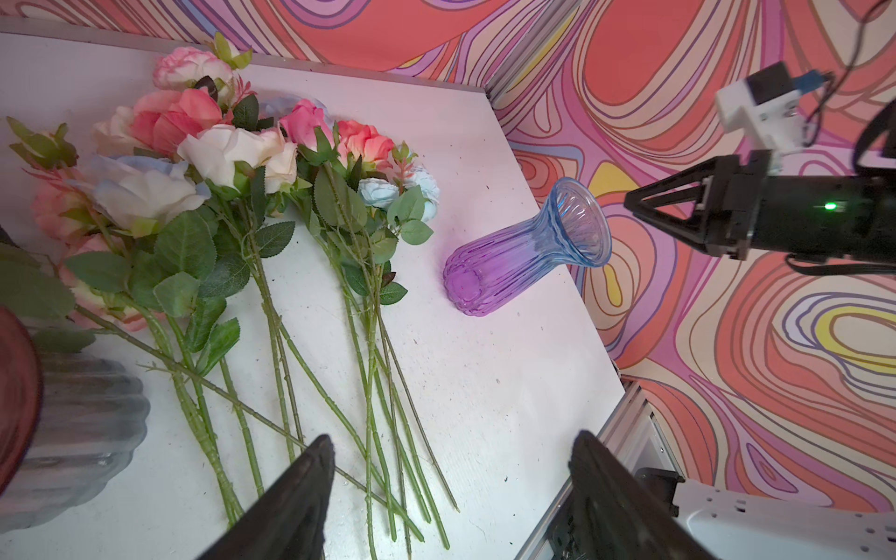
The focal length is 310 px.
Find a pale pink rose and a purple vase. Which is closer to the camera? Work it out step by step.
Pale pink rose: at (172, 115), depth ≈ 27.6 cm
Purple vase: at (499, 263), depth ≈ 40.4 cm
Comparison: 27.6 < 40.4
Answer: pale pink rose
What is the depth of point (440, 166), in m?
0.57
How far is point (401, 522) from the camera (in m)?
0.35
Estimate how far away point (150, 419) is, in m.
0.26
